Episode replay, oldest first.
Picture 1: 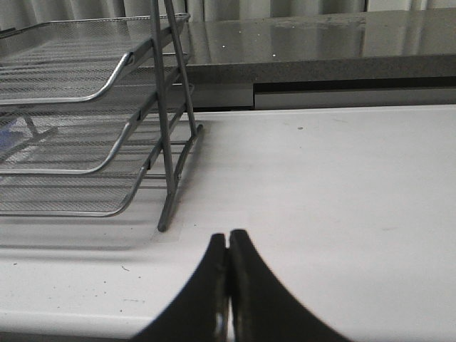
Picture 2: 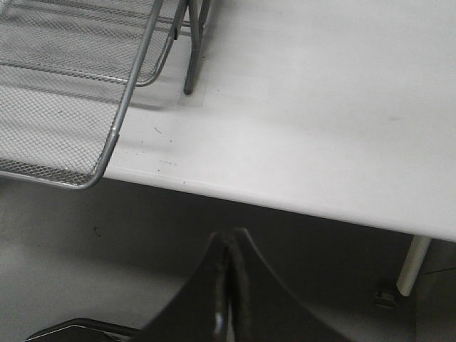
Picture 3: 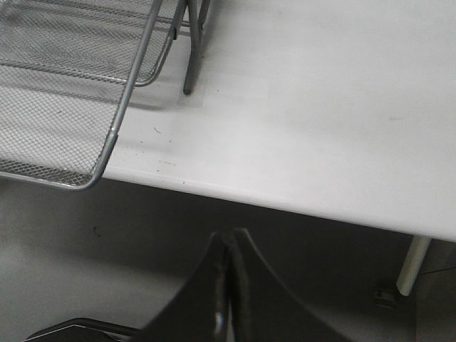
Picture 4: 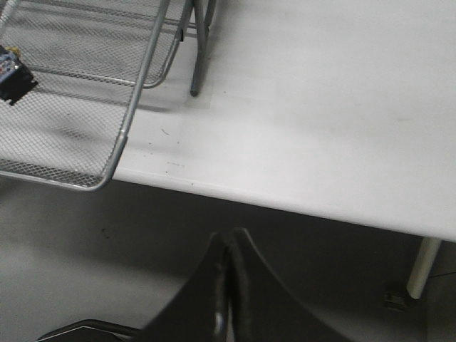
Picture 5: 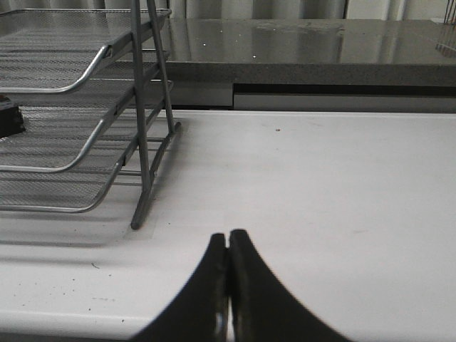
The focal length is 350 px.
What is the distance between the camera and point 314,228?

Approx. 0.390 m

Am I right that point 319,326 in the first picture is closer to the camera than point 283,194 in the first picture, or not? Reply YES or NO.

YES

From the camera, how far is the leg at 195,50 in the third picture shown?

Approx. 0.429 m

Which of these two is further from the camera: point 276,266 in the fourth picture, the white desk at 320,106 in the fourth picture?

Point 276,266 in the fourth picture

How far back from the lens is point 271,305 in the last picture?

Approx. 0.071 m

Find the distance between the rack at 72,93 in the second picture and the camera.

Approx. 0.425 m

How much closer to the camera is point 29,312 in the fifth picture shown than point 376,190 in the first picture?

0.139 m

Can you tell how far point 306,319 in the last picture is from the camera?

Approx. 0.065 m

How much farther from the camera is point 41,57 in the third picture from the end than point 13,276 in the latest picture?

0.103 m

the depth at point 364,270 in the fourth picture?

Approx. 1.045 m

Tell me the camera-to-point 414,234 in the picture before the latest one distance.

Approx. 0.361 m

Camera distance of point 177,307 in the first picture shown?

Approx. 0.072 m

